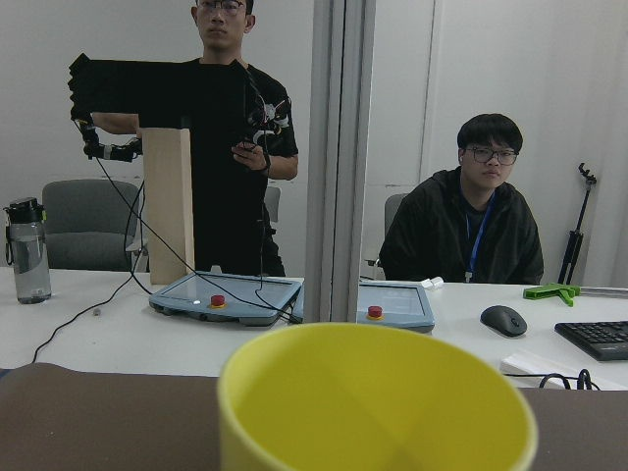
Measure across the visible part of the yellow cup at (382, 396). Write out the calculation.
True size ≈ 6.9 cm
Opposite edges: (218, 396), (522, 396)
Size in the image = 522 − 218 = 304 px
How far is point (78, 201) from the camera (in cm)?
199.7
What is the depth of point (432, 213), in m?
1.532
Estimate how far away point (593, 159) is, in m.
2.244
